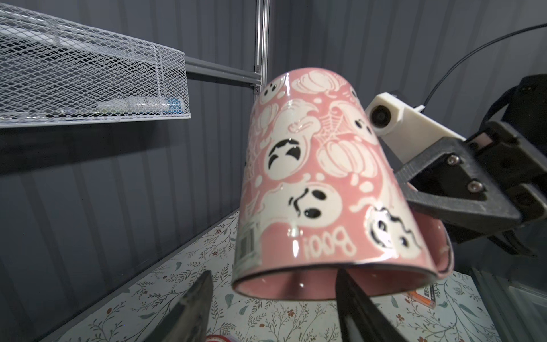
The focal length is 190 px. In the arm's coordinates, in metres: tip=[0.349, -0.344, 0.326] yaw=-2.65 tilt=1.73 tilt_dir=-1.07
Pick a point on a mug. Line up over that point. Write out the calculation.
Mug: pixel (327, 216)
Spot straight below the gripper: (272, 282)
Offset right in the image ≈ 0.018 m
Offset up in the image ≈ -0.015 m (measured parallel to the ground, though from here the point appears above the landing spot)
Image right, in the arm's axes = (cos(yaw), sin(yaw)) = (cos(-2.65), sin(-2.65)) = (-0.882, -0.472)
Image up, in the arm's axes = (-sin(yaw), cos(yaw)) = (0.472, -0.882)
Move = offset right × image right + offset up × image up = 0.018 × (-0.882, -0.472) + (-0.015) × (0.472, -0.882) = (-0.023, 0.005) m
Target = tip + move = (0.349, -0.344) + (-0.023, 0.005) = (0.326, -0.339) m
Length of the move = √((-0.023)² + 0.005²) = 0.024 m
Lined up before moving (within 0.02 m)? 0.024 ≥ 0.02, so no
